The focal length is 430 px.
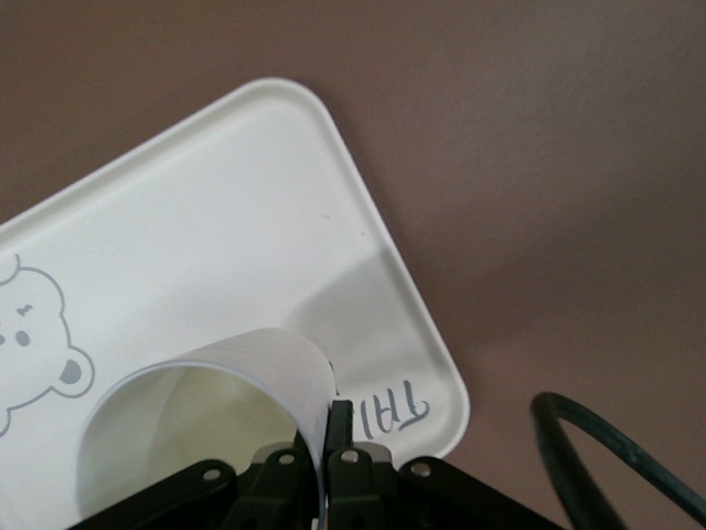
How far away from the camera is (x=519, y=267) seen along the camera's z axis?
22.8cm

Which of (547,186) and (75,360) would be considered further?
(75,360)

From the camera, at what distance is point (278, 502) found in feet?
0.301

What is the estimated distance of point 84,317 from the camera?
24.6cm

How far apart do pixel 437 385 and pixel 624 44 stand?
20.0 centimetres

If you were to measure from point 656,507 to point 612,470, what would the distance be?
0.032 m

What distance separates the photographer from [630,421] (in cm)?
23.2

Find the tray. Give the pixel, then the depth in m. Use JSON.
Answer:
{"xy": [221, 222], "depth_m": 0.234}

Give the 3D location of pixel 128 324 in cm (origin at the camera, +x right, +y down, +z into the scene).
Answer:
(-13.1, 3.3, 24.5)

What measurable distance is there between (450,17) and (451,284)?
13.8cm

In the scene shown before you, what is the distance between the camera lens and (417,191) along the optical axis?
227 mm

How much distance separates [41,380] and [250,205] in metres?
0.167

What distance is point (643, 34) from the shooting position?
0.694 feet

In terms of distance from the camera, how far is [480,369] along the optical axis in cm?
23.6

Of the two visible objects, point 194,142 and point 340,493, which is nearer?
point 340,493

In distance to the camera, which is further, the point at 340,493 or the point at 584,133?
the point at 584,133

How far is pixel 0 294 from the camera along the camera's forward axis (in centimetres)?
24.8

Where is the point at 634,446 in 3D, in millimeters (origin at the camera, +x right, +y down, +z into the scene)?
(152, 98, 230)
